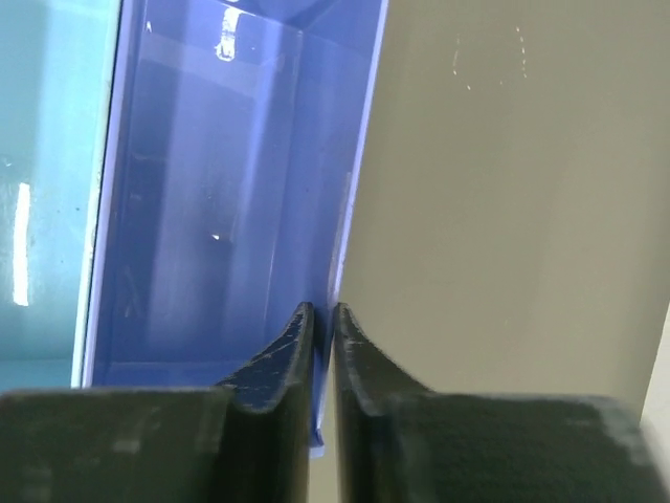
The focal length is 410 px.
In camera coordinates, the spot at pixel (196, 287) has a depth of 188 mm.
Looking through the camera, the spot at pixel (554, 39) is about 251 mm away.
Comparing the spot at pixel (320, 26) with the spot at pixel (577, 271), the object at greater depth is the spot at pixel (577, 271).
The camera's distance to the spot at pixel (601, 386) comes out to 321 mm.
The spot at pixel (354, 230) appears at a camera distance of 217 mm.
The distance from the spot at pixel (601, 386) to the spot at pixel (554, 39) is 259 mm.
